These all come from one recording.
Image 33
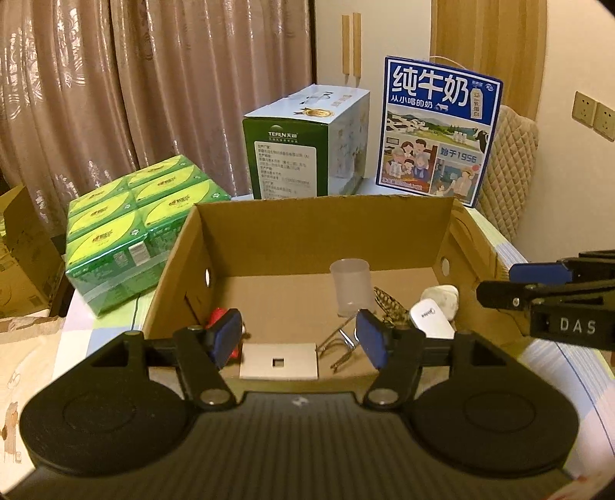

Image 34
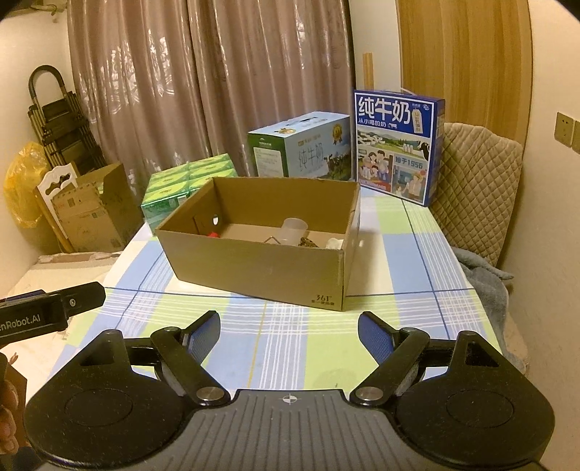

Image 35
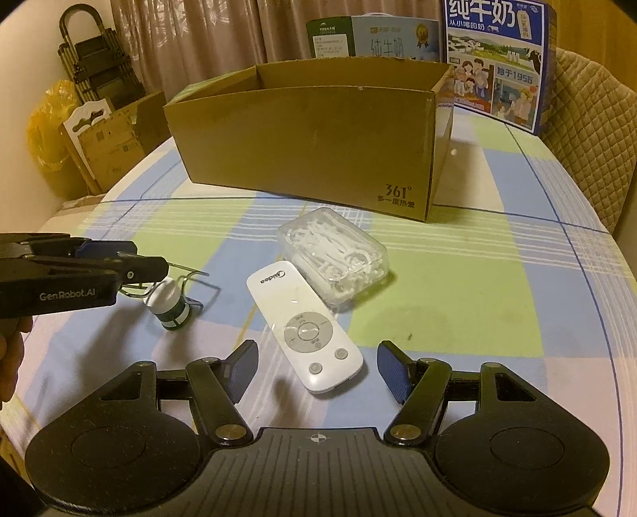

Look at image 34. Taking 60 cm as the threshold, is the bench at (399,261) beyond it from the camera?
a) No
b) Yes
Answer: a)
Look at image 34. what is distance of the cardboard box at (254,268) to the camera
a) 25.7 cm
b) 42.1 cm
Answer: b)
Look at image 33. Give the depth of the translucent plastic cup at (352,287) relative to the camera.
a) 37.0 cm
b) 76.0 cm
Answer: a)
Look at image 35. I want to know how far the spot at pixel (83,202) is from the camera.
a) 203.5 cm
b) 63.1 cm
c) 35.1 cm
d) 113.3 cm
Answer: d)
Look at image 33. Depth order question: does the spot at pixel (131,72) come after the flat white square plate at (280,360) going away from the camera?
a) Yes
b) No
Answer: a)
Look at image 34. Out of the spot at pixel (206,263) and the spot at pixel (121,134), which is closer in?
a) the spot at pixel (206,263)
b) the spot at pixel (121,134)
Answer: a)
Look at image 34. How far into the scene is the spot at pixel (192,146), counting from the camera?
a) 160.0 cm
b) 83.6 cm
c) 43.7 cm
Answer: a)
